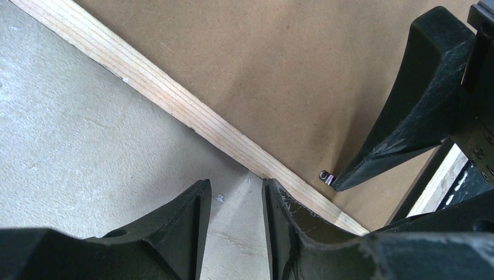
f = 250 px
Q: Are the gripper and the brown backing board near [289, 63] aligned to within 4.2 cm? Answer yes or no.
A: No.
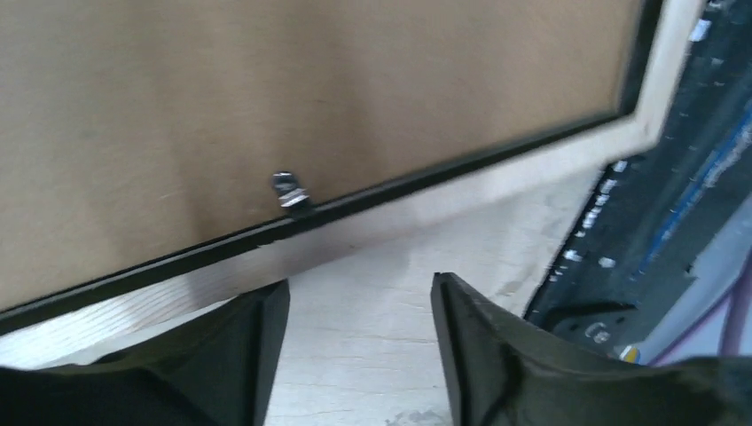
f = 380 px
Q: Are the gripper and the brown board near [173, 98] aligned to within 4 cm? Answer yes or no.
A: No.
